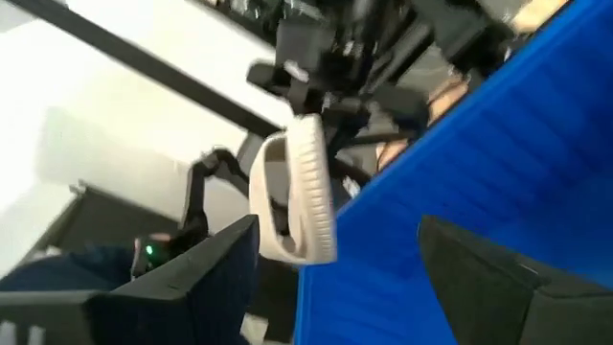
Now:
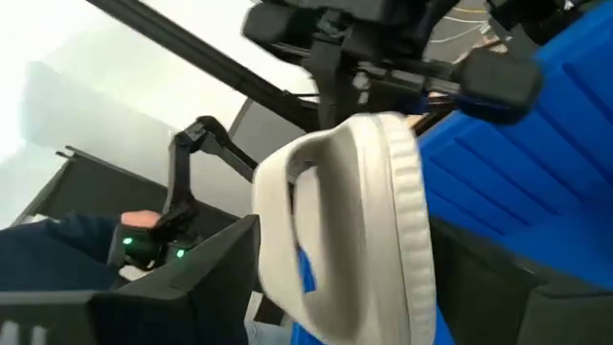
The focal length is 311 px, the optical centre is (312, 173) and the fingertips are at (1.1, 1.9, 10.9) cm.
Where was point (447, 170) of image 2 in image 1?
[417, 184]
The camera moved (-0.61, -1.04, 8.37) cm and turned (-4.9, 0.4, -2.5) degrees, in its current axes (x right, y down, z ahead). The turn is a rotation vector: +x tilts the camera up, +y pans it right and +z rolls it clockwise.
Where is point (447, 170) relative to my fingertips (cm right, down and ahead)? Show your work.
Match in image 1: (417, 184)
Lens distortion: small
Without the rotation = (417, 184) rotated by (4.9, -0.4, 2.5) degrees = (415, 162)
Parallax in x = 415 - 447 = -32 px
Pixels from centre = 415 - 312 = 103 px
Depth = (focal length * move right - pixels from centre * move ahead) / parallax = (311 * (-0.61) - 103 * 8.37) / (-32) = (-189.71 - 862.11) / (-32) = -1051.82 / (-32) = 32.9 cm
Right of the camera: about 14.4 cm
Down from the camera: about -0.3 cm
From the fingertips = (right, down, depth) - fingertips = (14.4, -0.3, 32.9) - (1.1, 1.9, 10.9) = (13.3, -2.2, 22.0) cm
Between the fingers? no
